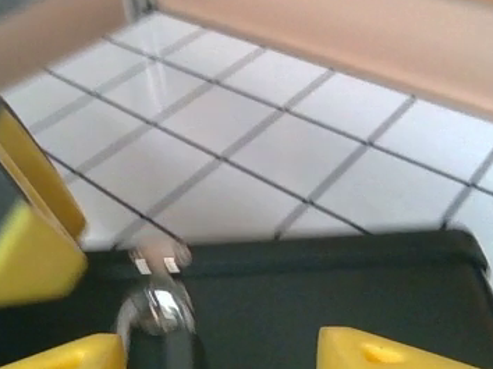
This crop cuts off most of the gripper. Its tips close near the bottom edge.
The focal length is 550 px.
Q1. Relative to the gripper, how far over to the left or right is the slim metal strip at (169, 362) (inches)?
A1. 0.6 to the left

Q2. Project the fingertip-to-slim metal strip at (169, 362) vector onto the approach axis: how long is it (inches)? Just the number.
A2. 2.2

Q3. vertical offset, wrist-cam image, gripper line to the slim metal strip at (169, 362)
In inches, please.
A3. 2.4 down

